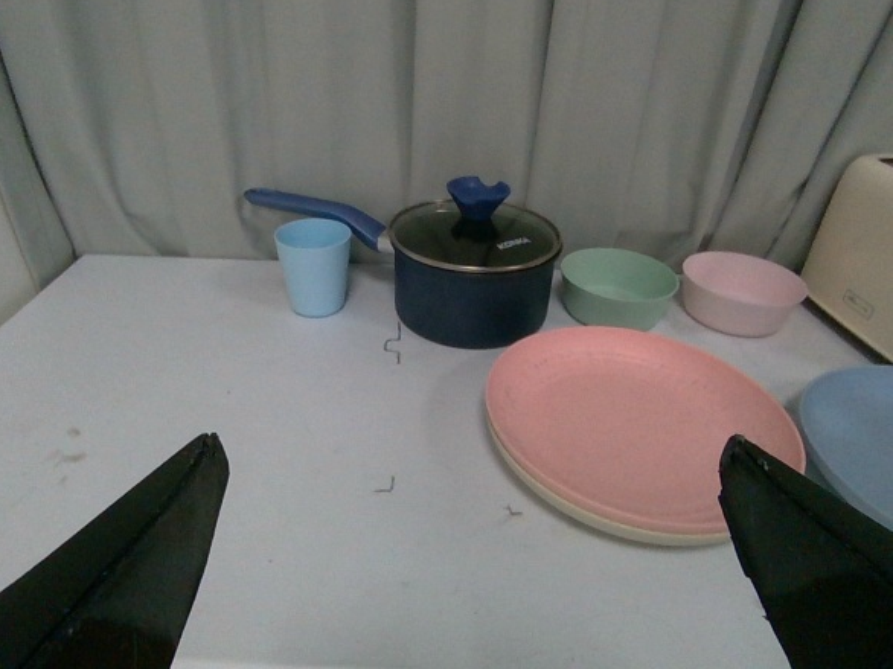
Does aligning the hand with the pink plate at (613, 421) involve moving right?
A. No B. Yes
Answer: B. Yes
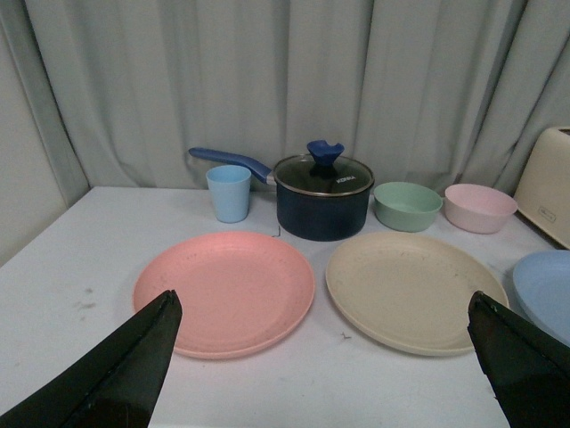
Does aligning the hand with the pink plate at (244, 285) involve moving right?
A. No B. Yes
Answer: A. No
